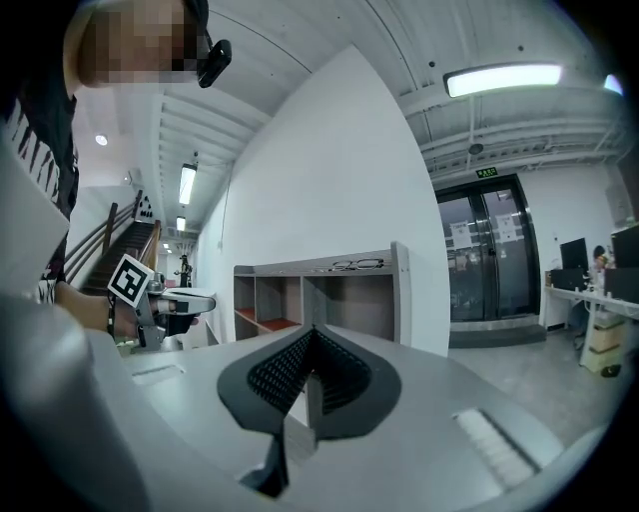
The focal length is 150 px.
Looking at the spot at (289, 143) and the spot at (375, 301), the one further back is the spot at (289, 143).
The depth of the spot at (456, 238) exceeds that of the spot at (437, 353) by 181cm.
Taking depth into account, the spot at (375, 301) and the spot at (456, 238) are 282cm apart.
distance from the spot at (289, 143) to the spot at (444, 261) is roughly 98cm
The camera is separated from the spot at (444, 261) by 29cm.
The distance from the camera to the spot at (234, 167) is 176cm.
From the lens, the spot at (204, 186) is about 231cm away.
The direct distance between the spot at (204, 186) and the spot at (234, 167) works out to 114cm.
